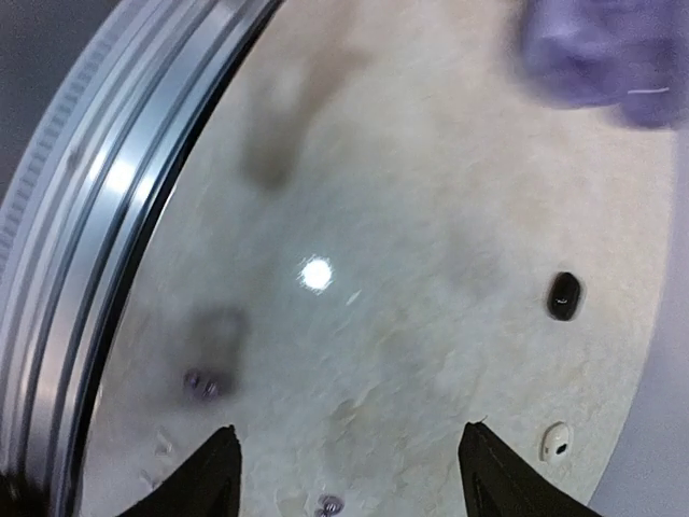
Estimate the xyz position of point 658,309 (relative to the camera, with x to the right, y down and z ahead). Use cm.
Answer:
(53.8, 9.1, 47.1)

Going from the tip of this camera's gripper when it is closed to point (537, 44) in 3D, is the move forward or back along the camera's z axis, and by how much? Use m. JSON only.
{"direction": "back", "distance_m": 0.029}

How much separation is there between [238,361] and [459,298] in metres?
0.205

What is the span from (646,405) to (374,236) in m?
0.557

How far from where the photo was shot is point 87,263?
238mm

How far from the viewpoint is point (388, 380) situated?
0.313 metres

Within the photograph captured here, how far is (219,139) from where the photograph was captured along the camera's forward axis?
0.271 meters

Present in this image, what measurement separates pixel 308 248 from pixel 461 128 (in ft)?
0.636

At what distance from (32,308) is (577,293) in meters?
0.537

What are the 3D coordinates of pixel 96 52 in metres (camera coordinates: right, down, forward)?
(-0.217, -0.177, 0.233)

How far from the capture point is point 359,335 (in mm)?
305

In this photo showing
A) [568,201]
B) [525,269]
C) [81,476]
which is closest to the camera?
[81,476]

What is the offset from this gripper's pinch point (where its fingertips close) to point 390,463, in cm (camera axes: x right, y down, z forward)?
(4.1, 14.6, 22.0)

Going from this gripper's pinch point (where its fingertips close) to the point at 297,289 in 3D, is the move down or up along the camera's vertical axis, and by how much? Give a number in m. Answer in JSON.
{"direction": "up", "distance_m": 0.027}

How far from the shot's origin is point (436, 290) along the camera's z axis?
327 mm

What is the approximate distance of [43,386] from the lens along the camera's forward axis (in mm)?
221

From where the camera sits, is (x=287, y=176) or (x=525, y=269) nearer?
(x=287, y=176)

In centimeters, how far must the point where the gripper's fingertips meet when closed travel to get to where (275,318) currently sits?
19.9

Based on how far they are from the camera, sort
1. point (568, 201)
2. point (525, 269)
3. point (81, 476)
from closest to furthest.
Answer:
1. point (81, 476)
2. point (525, 269)
3. point (568, 201)

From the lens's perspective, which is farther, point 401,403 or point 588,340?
point 588,340

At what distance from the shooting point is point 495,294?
34.9 cm

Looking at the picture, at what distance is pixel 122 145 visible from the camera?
24.5 centimetres

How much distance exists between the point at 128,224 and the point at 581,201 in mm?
490

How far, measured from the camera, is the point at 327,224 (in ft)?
0.976

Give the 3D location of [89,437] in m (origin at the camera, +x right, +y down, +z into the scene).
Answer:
(-0.218, 0.154, 0.233)

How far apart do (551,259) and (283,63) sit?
347mm
